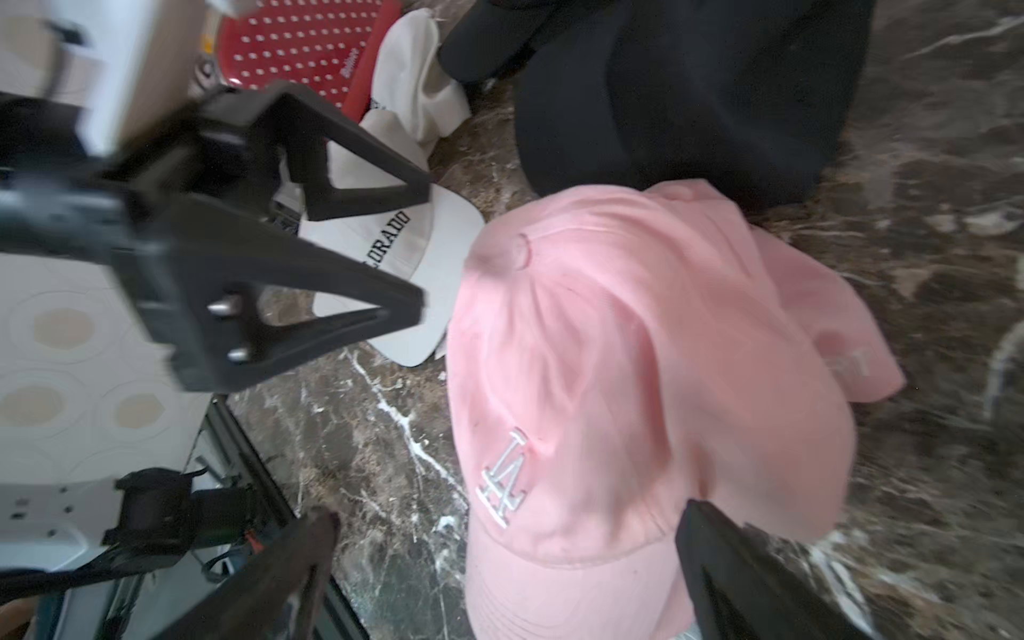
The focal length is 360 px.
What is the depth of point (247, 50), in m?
0.464
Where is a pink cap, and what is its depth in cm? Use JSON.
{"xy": [648, 334], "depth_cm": 11.8}
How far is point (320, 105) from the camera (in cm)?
18.7
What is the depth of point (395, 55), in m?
0.430
